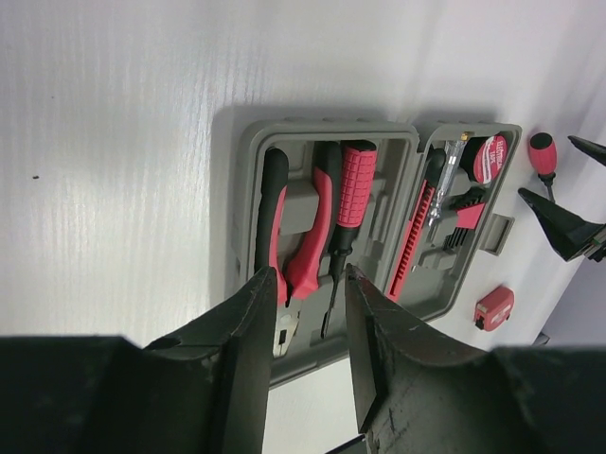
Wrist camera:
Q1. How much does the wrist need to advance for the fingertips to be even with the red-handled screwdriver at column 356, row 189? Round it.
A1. Estimated 0.09 meters.

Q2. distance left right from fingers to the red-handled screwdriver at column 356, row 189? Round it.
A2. My estimate is 0.03 meters right.

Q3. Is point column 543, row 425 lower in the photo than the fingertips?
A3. Yes.

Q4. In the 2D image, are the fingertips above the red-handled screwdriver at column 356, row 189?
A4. No.

